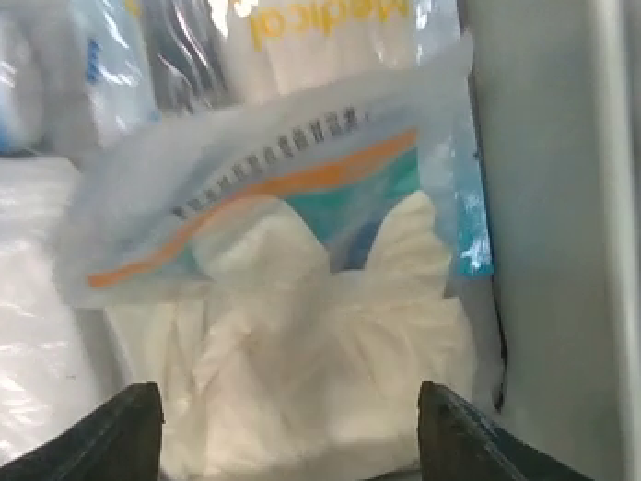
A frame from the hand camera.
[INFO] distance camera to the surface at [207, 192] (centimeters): 15.8
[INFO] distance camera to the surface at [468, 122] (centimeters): 17.9
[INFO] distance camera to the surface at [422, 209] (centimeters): 17.4
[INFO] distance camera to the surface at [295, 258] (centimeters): 17.1
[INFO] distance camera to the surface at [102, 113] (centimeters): 17.1
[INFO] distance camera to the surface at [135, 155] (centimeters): 15.7
